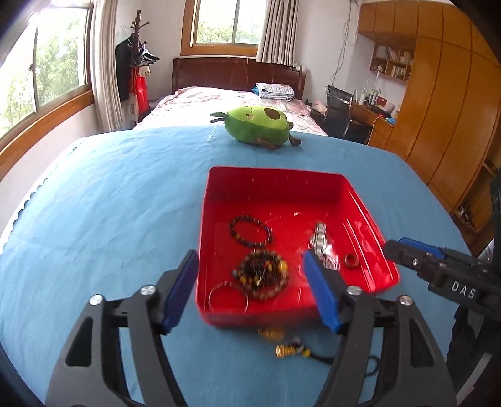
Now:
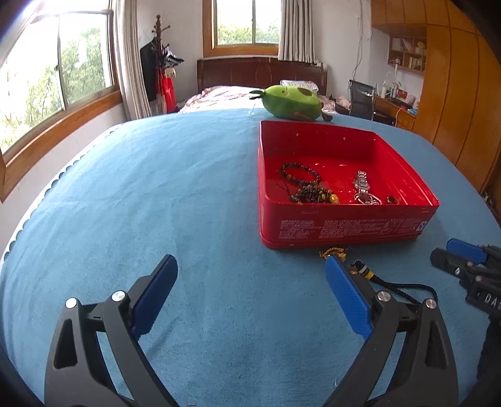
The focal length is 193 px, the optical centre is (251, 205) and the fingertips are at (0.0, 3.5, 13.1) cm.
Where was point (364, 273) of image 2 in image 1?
[301, 354]
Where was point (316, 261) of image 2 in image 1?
[254, 338]
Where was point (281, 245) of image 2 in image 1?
[221, 322]
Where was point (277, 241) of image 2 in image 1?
[215, 323]
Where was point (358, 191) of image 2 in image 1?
[312, 251]
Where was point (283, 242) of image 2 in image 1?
[222, 322]
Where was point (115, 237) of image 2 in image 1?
[76, 299]
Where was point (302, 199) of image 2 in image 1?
[246, 271]
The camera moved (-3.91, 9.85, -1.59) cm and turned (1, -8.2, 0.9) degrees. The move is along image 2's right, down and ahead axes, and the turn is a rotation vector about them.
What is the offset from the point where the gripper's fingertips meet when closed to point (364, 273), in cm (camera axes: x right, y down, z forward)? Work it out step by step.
Same point in image 1: (301, 354)
Lens distortion: too large to triangulate
Depth ≈ 17.3 cm
Right of the camera ≈ 12.1 cm
Down from the camera ≈ 7.3 cm
Offset = (right, down, depth) − fingertips = (12.1, 7.3, 17.3) − (0.0, 3.5, 13.1) = (12.1, 3.8, 4.2) cm
Between the fingers? no
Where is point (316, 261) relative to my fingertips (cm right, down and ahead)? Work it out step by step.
Same point in image 1: (254, 338)
Lens distortion: too large to triangulate
Depth ≈ 19.9 cm
Right of the camera ≈ 7.2 cm
Down from the camera ≈ 6.1 cm
Offset = (right, down, depth) − fingertips = (7.2, 6.1, 19.9) − (0.0, 3.5, 13.1) = (7.2, 2.6, 6.8) cm
Between the fingers? no
